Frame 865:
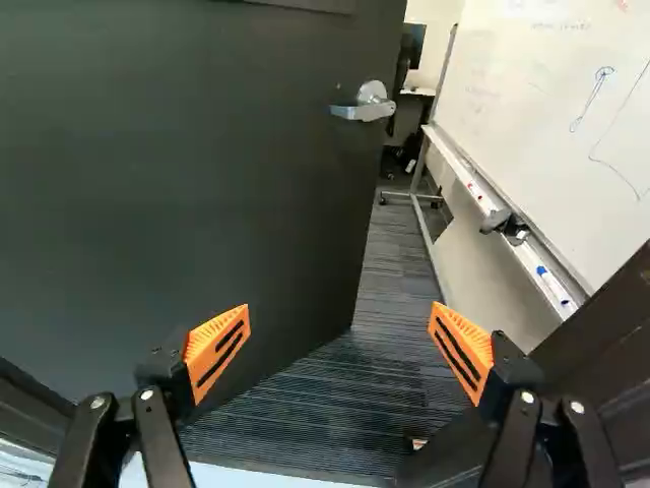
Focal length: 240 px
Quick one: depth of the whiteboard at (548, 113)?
27.3 inches or so.
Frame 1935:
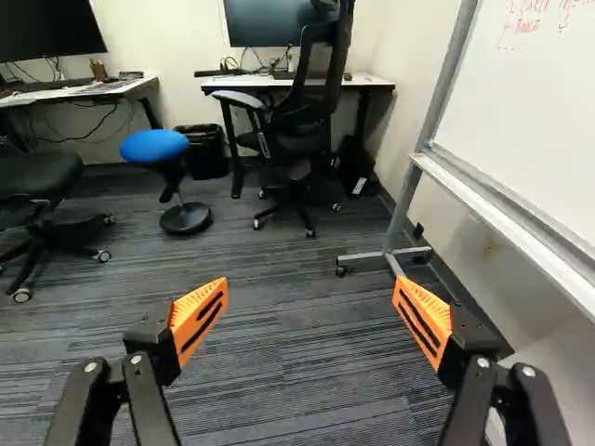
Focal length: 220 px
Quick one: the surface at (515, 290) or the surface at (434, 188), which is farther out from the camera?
That's the surface at (434, 188).
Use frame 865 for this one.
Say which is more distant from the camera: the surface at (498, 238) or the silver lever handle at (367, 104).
The surface at (498, 238) is the farther one.
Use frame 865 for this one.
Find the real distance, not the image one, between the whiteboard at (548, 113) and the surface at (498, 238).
It's about 20.2 inches.
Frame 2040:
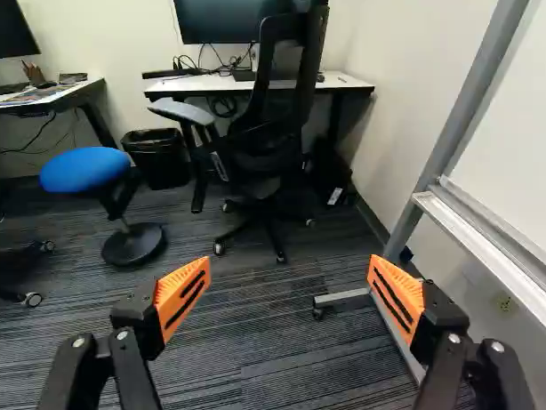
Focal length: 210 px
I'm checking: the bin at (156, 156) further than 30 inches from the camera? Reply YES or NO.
YES
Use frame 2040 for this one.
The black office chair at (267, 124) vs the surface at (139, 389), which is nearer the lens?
That's the surface at (139, 389).
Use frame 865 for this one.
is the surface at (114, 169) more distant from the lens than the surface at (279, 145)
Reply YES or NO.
NO
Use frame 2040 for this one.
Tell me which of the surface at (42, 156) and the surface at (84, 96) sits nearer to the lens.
The surface at (84, 96), by the look of it.
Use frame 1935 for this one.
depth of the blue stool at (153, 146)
Roughly 42.5 inches.
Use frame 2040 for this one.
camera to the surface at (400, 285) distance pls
5.1 inches, roughly.
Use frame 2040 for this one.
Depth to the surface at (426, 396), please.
Maybe 2.9 inches.
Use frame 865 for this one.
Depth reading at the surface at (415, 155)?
108.7 inches.
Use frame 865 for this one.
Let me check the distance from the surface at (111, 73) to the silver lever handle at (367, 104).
I'd say 16.7 inches.
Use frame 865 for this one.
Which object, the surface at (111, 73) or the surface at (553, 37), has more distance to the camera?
Farther: the surface at (553, 37)
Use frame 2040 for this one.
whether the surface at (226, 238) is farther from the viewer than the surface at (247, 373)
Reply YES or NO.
YES
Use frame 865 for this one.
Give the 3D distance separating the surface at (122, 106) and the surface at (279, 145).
My estimate is 10.1 inches.
